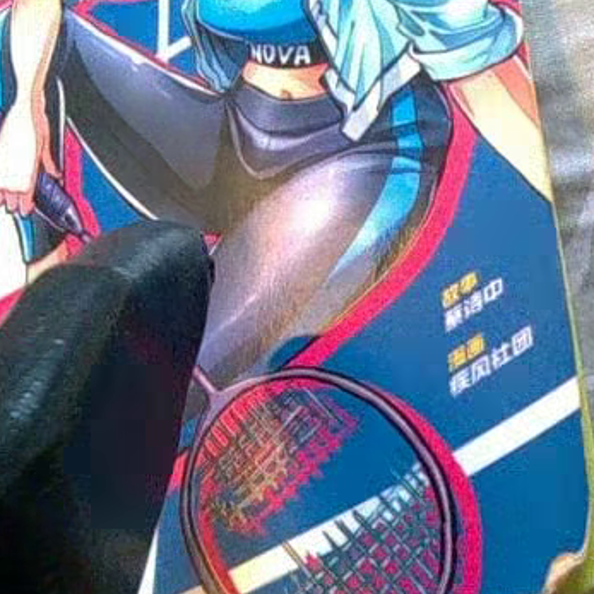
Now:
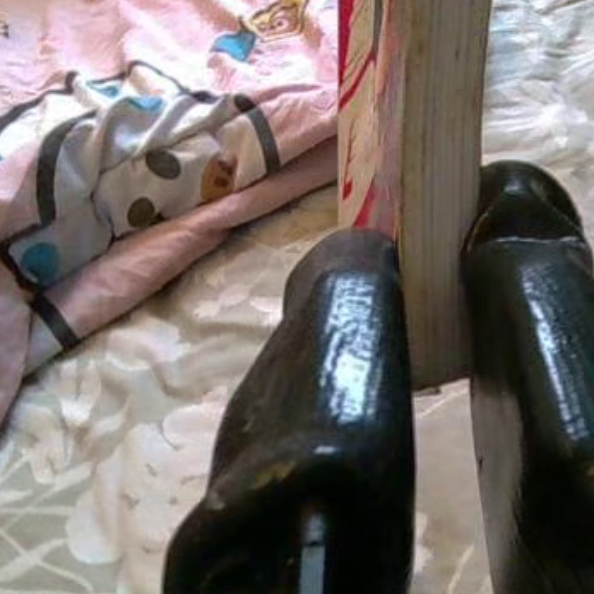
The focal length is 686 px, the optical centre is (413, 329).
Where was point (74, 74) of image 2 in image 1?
out of view
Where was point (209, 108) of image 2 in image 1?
out of view
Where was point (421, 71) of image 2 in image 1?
moved
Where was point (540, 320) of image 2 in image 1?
moved
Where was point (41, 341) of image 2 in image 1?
out of view
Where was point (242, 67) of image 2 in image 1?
out of view
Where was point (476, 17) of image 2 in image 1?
moved
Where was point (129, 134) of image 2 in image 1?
out of view
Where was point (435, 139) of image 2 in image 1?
moved
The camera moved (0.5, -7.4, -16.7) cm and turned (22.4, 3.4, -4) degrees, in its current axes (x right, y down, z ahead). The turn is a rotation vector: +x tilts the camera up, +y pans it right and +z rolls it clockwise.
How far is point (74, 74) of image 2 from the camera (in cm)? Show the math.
In image 1: out of view, so can't triangulate
Depth ~ 59.0 cm
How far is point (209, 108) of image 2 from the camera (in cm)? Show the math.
In image 1: out of view, so can't triangulate
Depth ~ 43.7 cm
